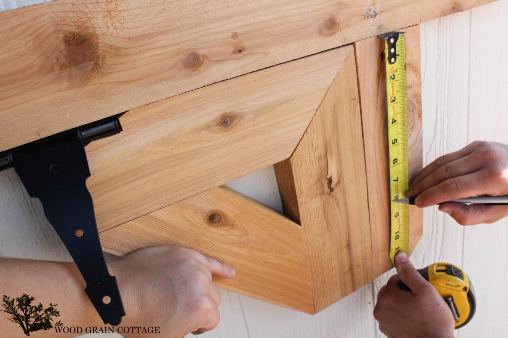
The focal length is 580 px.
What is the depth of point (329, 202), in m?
0.72
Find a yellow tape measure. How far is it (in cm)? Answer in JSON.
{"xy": [397, 138], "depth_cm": 74.0}
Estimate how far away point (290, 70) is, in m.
0.64
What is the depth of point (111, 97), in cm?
55.9
